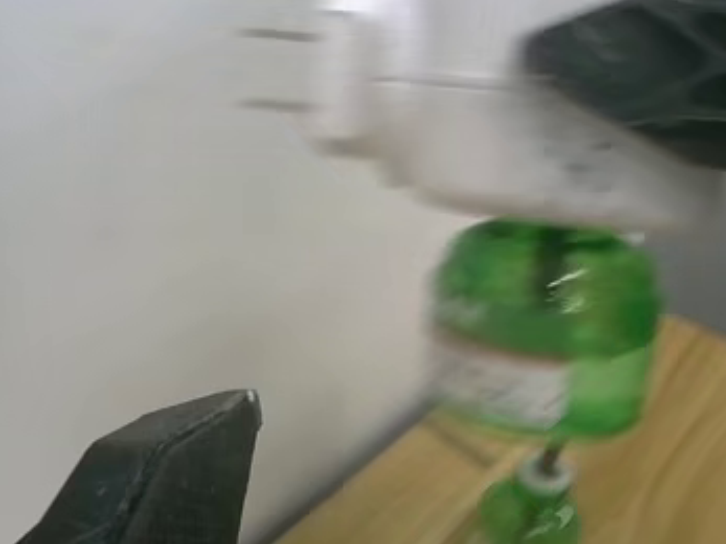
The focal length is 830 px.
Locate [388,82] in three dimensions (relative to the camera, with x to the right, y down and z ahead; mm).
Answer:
(4, -26, 120)

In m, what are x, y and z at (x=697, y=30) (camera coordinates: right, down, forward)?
(0.041, -0.030, 0.101)

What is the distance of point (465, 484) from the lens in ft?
1.246

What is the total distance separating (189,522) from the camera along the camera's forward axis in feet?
0.260

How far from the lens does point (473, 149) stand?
0.385 feet

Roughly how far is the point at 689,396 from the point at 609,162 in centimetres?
39.7

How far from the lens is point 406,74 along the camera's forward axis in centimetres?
11.8

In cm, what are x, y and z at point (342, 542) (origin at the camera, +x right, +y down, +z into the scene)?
(-0.9, 11.3, 34.3)

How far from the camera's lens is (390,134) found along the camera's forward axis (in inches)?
4.80

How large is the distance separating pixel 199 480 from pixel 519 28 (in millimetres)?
70

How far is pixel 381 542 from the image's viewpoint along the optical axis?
13.56 inches

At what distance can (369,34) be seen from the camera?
12.1 centimetres

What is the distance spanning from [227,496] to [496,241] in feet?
0.234

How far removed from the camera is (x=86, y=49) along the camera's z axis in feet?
0.627

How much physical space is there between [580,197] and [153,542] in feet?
0.241

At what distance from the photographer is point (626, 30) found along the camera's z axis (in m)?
0.104
